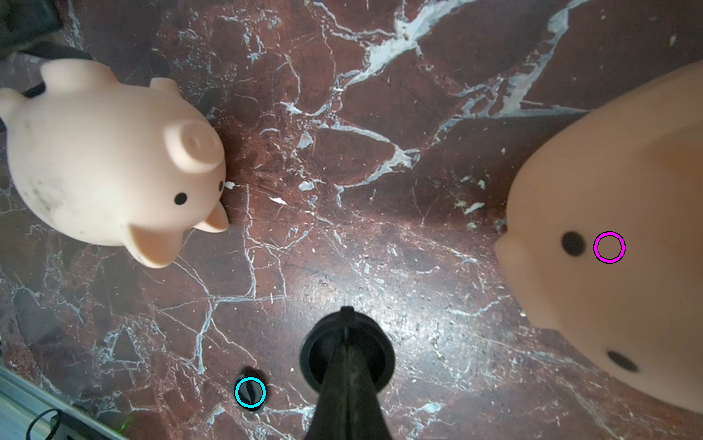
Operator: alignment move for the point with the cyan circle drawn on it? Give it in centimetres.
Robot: Left by 8.8 cm; down by 14.9 cm
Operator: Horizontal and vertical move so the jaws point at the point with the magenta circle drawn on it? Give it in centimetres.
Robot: Right by 7.4 cm; up by 4.9 cm
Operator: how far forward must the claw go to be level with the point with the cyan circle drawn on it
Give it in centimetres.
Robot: 7.3 cm
